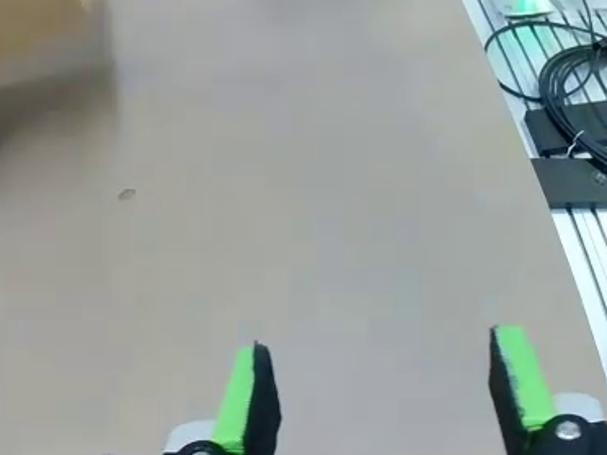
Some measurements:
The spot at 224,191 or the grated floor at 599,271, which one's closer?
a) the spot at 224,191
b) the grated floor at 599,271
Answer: a
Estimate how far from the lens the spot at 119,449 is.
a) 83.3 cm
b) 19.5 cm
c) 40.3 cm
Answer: c
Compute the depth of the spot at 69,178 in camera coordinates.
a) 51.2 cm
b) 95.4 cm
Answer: a
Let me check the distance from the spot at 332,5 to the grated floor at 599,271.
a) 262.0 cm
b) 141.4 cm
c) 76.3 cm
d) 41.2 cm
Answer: d
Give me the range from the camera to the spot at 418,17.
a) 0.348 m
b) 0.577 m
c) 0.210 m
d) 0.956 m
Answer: b
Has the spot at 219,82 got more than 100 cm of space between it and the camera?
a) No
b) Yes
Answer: a
